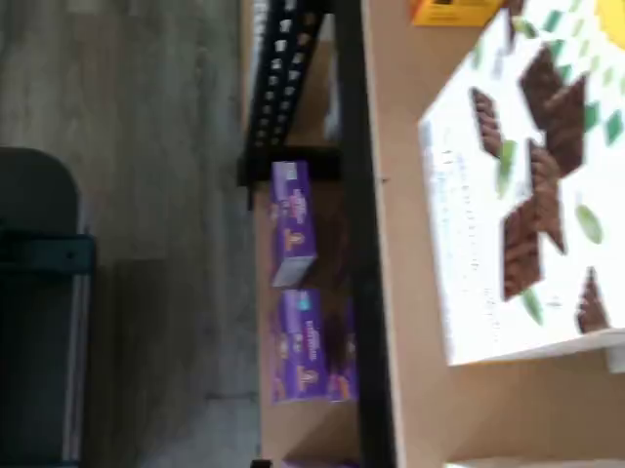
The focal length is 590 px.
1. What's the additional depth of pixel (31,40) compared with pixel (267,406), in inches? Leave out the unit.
7.0
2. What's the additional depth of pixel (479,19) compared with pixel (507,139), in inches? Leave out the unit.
4.6
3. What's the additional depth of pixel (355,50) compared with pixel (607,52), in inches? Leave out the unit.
8.0
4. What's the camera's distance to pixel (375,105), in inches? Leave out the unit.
13.6
